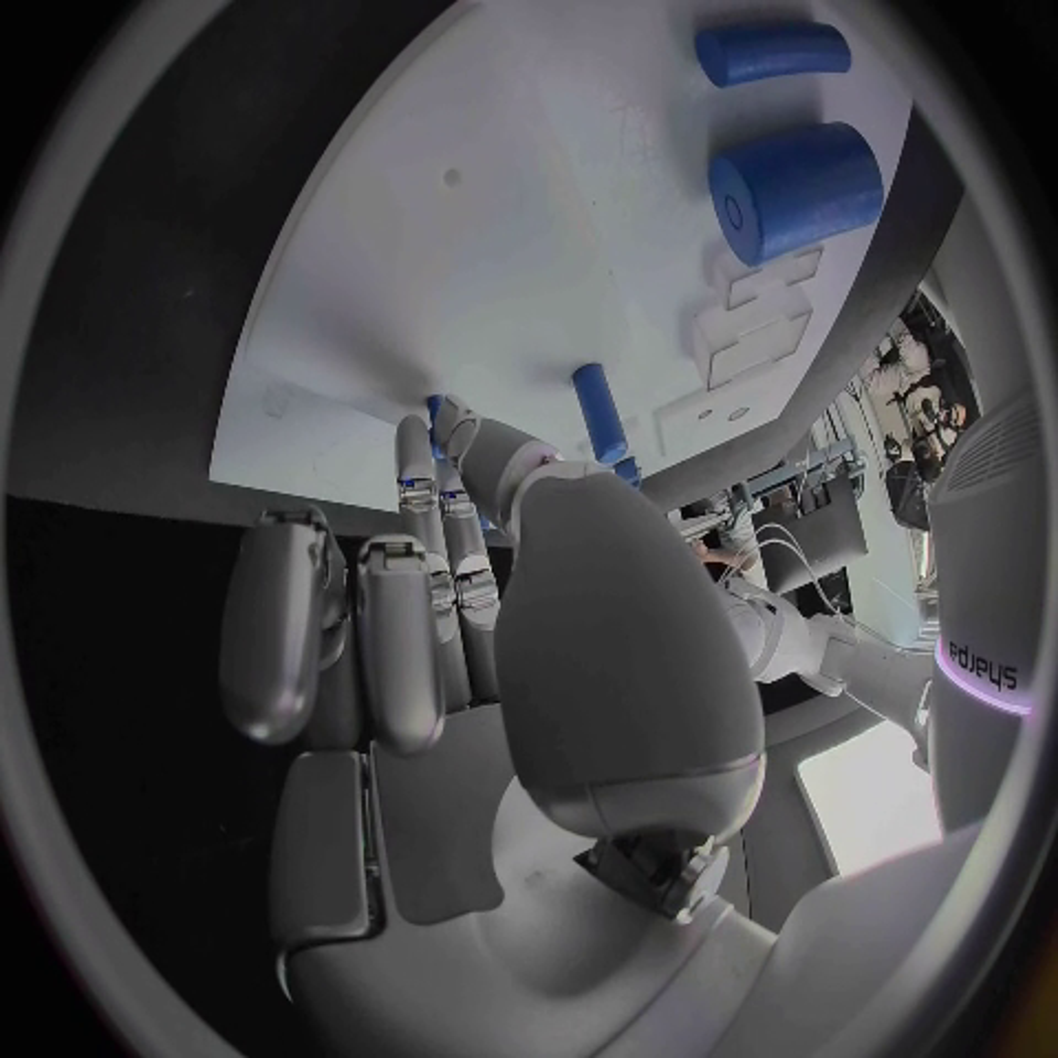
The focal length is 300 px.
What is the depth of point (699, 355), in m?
0.14
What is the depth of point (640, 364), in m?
0.16
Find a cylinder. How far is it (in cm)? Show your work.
Position in the image: (594, 391)
Opposite edges: (584, 367), (615, 461)
Apparent size = √((615 - 584)² + (461 - 367)²) = 99 px
Real size ≈ 4.2 cm
Depth = focal length × real size / apparent size = 300 × 4.2 / 99 = 12.7 cm
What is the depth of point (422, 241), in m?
0.07
